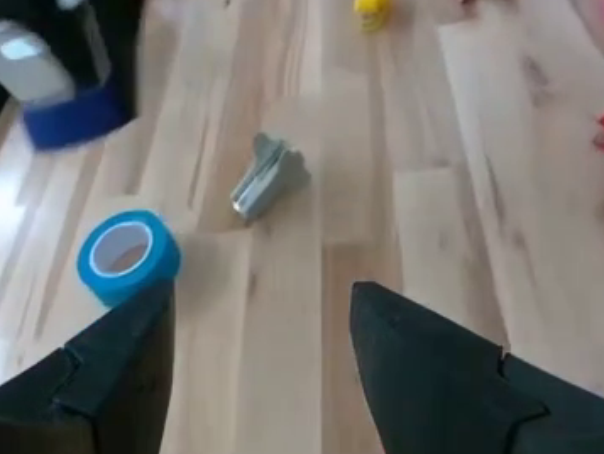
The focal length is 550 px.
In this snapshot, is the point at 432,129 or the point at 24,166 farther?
the point at 24,166

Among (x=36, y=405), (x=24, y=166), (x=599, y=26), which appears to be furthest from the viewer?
(x=24, y=166)

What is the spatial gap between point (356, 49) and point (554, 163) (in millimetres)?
178

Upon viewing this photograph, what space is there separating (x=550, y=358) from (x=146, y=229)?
8.90 inches

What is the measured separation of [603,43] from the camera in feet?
1.258

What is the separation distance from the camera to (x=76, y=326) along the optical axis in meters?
0.330

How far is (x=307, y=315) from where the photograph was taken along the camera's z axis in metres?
0.305

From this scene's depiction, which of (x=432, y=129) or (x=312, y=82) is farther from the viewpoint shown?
(x=312, y=82)

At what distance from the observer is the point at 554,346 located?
270 millimetres

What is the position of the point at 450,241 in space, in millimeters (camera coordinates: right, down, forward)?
(80, 8, 315)

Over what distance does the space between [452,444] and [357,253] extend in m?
0.248

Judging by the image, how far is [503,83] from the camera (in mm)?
381

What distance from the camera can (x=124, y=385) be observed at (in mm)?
65

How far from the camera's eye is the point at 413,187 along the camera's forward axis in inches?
13.53

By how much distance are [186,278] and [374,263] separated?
0.114 metres

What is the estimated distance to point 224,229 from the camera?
1.162 feet

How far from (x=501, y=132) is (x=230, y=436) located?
0.240 meters

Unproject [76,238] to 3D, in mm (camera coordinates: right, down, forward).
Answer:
(-163, 8, 379)

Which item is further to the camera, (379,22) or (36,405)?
(379,22)

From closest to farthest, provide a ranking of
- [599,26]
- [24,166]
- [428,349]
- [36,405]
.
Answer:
[36,405] → [428,349] → [599,26] → [24,166]

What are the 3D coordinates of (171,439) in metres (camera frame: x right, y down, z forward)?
(-0.067, 0.109, 0.275)

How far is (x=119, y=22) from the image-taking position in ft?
0.839

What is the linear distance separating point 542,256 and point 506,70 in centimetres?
15.0
